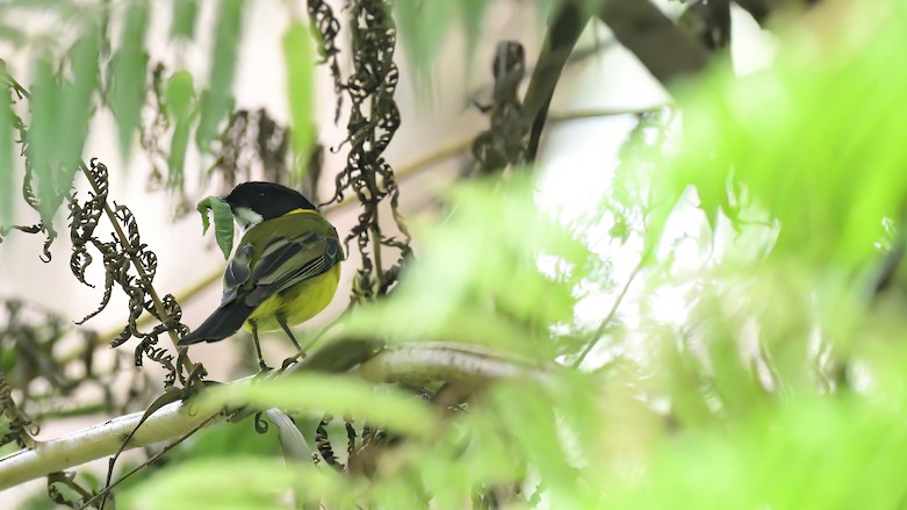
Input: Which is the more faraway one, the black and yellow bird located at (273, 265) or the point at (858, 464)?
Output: black and yellow bird located at (273, 265)
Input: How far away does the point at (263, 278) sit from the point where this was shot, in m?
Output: 0.850
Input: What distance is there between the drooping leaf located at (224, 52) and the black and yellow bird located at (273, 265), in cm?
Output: 12.9
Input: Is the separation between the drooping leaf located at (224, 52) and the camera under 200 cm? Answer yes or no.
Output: yes
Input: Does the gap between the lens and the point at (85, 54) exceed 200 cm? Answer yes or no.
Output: no
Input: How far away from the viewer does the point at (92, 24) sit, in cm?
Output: 80.3
